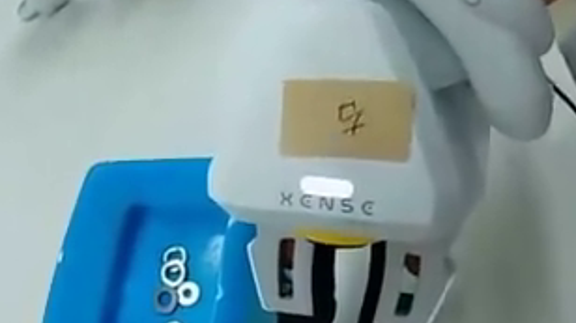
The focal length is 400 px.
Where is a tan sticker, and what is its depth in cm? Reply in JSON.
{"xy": [335, 118], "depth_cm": 7.4}
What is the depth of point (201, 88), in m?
0.341
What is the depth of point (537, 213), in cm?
26.0
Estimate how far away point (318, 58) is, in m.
0.074
